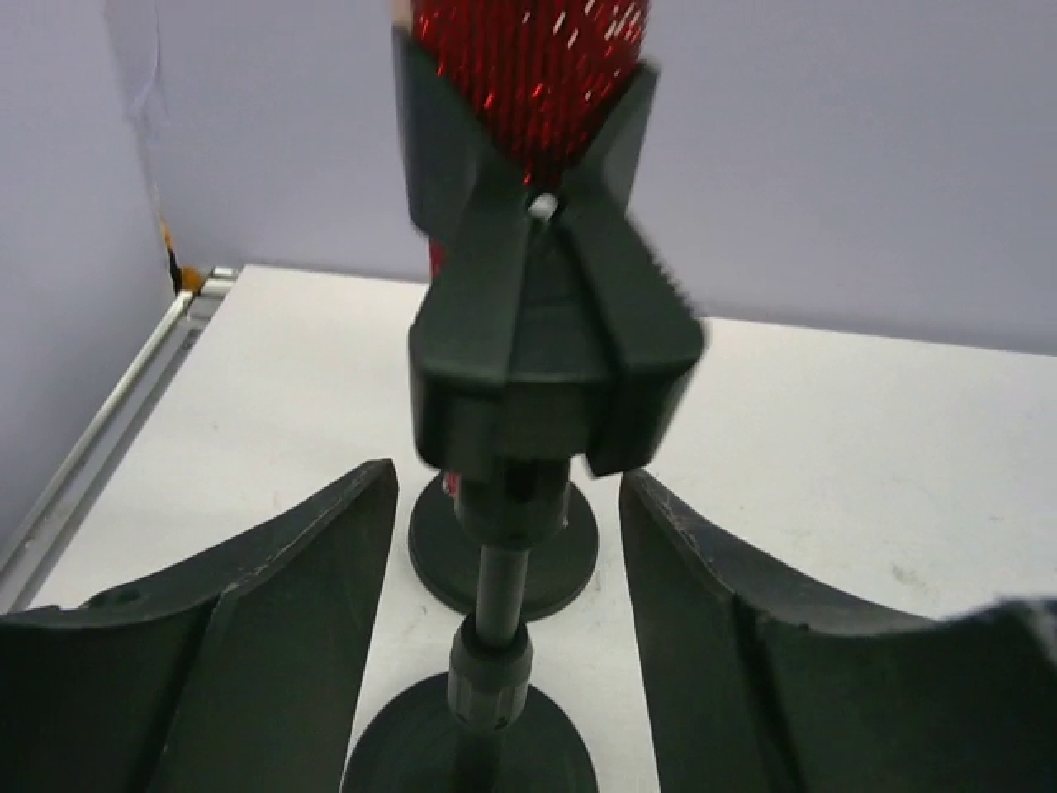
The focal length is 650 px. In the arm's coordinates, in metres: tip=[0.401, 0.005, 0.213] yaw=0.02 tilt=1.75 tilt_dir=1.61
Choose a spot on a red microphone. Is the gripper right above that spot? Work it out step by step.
Red microphone: at (529, 68)
Going straight down, the gripper lands at: (468, 744)
Error right in the picture: about -0.005 m (measured in the arm's xy plane; from this camera angle, the point appears right of the landing spot)
Error up in the picture: about 0.007 m
Picture right, in the arm's axes = (cos(yaw), sin(yaw)) = (cos(0.02), sin(0.02)) = (1.000, 0.020)
Picture up, in the arm's axes = (-sin(yaw), cos(yaw)) = (-0.020, 1.000)
Move = error right * picture right + error up * picture up = -0.005 * (1.000, 0.020) + 0.007 * (-0.020, 1.000) = (-0.005, 0.007) m
Target = tip + move = (0.401, 0.005) + (-0.005, 0.007) = (0.396, 0.012) m
Length of the move = sqrt((-0.005)^2 + 0.007^2) = 0.009 m
Lined up (within 0.02 m)? 0.009 < 0.02, so yes
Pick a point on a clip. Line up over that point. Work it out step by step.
Clip: at (537, 354)
Going straight down, the gripper lands at: (468, 744)
Error right in the picture: about 0.000 m
Error up in the picture: about -0.038 m (measured in the arm's xy plane; from this camera angle, the point appears above the landing spot)
Picture right, in the arm's axes = (cos(yaw), sin(yaw)) = (cos(0.02), sin(0.02)) = (1.000, 0.020)
Picture up, in the arm's axes = (-sin(yaw), cos(yaw)) = (-0.020, 1.000)
Move = error right * picture right + error up * picture up = 0.000 * (1.000, 0.020) + (-0.038) * (-0.020, 1.000) = (0.001, -0.038) m
Target = tip + move = (0.401, 0.005) + (0.001, -0.038) = (0.402, -0.033) m
Length of the move = sqrt(0.001^2 + (-0.038)^2) = 0.038 m
Lined up already (within 0.02 m)? 0.038 >= 0.02, so no
